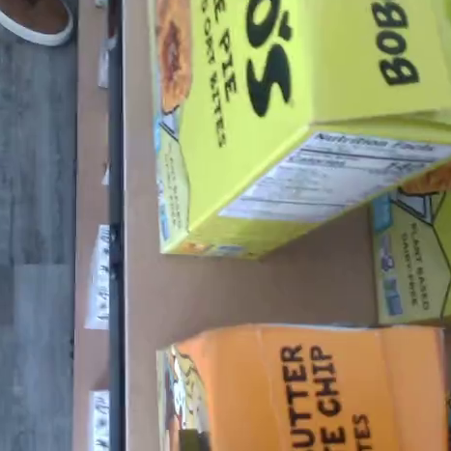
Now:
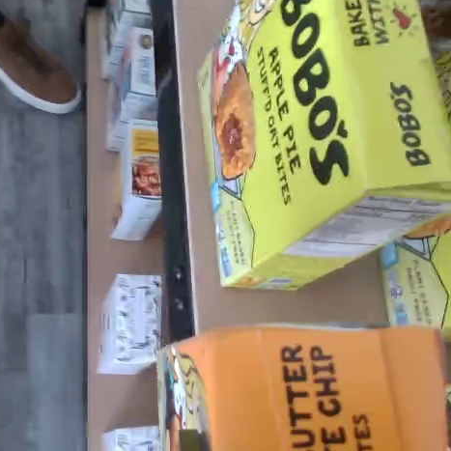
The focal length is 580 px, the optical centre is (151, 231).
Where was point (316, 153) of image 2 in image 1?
[253, 68]
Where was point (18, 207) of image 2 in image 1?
[5, 149]
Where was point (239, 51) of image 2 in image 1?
out of view
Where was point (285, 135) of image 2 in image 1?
[221, 45]
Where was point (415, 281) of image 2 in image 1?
[412, 252]
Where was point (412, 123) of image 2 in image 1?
[395, 16]
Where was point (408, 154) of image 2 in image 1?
[383, 65]
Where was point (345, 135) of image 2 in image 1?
[288, 36]
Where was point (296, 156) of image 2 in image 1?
[232, 76]
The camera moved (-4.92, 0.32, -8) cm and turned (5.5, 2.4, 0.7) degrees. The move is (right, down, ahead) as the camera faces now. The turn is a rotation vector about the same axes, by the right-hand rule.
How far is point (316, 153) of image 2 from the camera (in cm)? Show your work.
Match in image 1: (253, 68)
Lens distortion: small
With the camera's turn undone = (253, 68) rotated by (-5.5, -2.4, -0.7) degrees = (225, 126)
Disparity in x = 225 - 316 = -91 px
Pixels from centre = 225 - 151 = 74 px
Depth = (focal length * move right - pixels from centre * move ahead) / disparity = (580 * (-4.92) - 74 * (-8)) / (-91) = (-2853.6 - (-592)) / (-91) = -2261.6 / (-91) = 24.9 cm
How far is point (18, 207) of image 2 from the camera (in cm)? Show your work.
Match in image 1: (5, 149)
Lens distortion: small
With the camera's turn undone = (5, 149) rotated by (-5.5, -2.4, -0.7) degrees = (-20, 207)
Disparity in x = -20 - 18 = -38 px
Pixels from centre = -20 - 151 = -171 px
Depth = (focal length * move right - pixels from centre * move ahead) / disparity = (580 * (-4.92) - (-171) * (-8)) / (-38) = (-2853.6 - 1368) / (-38) = -4221.6 / (-38) = 111.1 cm
